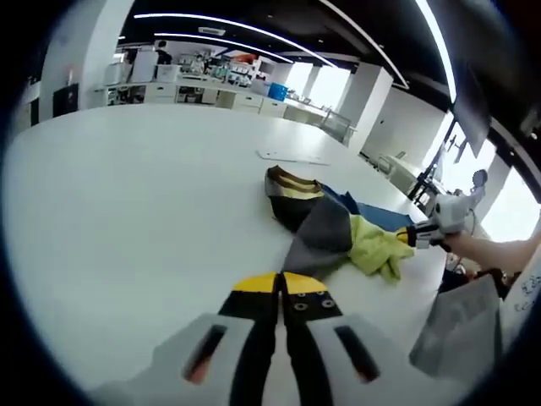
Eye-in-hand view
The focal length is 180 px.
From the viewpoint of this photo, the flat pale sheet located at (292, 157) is 23 inches away.
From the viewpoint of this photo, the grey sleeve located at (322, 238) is 9 inches away.
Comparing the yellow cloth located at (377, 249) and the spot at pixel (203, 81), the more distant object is the spot at pixel (203, 81).
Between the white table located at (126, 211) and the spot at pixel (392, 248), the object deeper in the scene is the spot at pixel (392, 248).
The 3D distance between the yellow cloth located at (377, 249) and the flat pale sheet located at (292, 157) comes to 16 inches.
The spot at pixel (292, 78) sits 247 inches from the camera.
